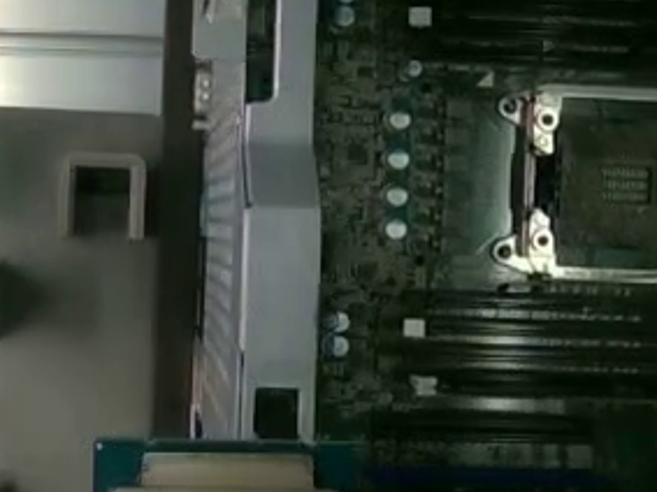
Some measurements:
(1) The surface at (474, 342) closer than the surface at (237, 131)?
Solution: no
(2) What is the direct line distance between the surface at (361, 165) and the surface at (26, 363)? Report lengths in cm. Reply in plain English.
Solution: Straight-line distance, the surface at (361, 165) to the surface at (26, 363): 15.1 centimeters.
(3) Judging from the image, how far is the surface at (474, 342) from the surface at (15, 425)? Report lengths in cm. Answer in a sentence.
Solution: Going straight from the surface at (474, 342) to the surface at (15, 425) covers 18.1 centimeters.
